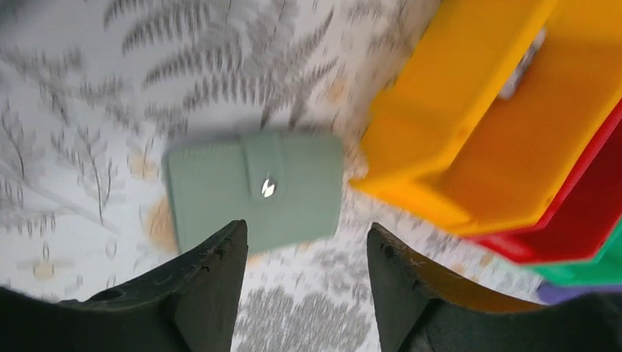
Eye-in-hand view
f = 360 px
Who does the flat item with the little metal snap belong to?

The photo gives no clue about who owns it.

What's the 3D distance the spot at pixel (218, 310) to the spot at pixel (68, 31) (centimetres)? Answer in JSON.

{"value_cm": 14.1}

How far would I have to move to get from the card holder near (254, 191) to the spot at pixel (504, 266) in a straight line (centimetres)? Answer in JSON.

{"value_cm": 34.1}

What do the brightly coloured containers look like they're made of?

They seem to be made of smooth, glossy plastic.

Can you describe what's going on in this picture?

A flat, grey-green case with a strap and a shiny snap lies on a pale surface printed with leafy sprigs. Brightly coloured containers in yellow, orange, red and green sit to the right, and two dark gripper fingers reach in from the bottom. The picture is rather blurry.

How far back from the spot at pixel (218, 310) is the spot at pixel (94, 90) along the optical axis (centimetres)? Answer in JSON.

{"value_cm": 6.8}

